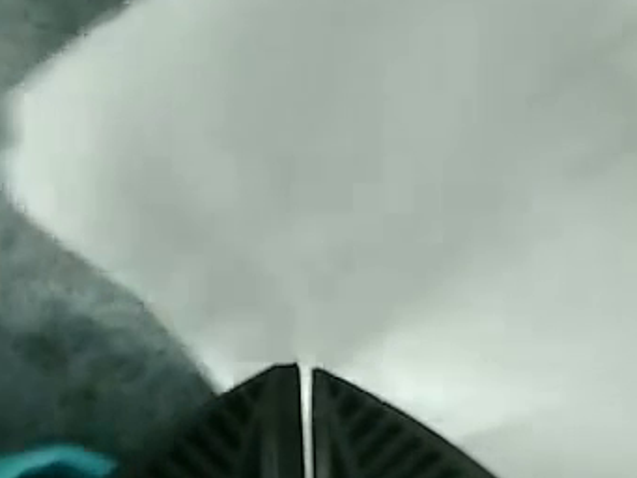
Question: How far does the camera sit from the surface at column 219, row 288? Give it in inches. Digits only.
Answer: 5.3

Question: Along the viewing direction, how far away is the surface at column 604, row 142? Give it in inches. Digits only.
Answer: 4.8

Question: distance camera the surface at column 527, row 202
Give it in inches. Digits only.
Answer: 5.0

